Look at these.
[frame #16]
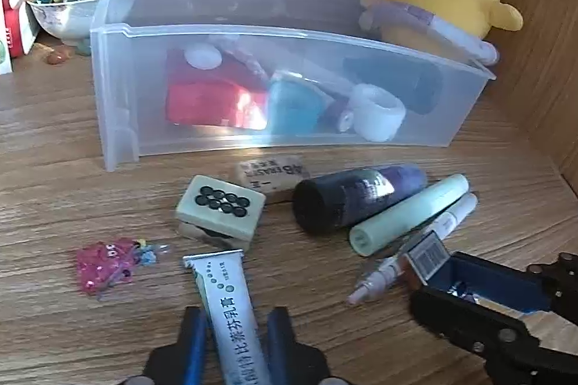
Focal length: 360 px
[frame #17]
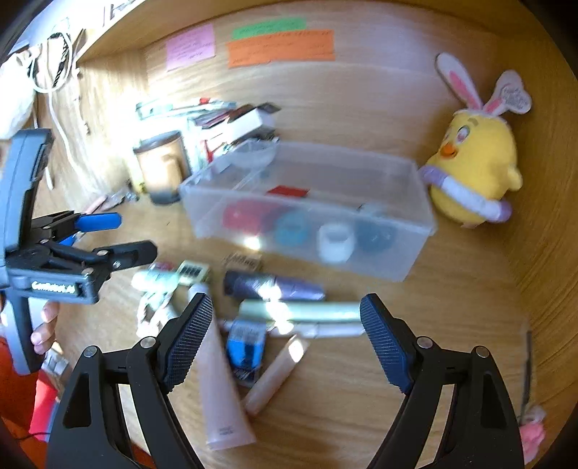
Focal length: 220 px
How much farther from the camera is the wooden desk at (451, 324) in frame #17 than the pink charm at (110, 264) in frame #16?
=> 2.5cm.
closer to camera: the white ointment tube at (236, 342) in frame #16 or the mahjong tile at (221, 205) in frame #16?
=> The white ointment tube.
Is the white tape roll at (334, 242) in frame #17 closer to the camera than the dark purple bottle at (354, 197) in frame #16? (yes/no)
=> No.
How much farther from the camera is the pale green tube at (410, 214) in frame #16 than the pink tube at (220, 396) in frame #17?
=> 5.1cm.
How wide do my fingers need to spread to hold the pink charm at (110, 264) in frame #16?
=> About 1.7cm.
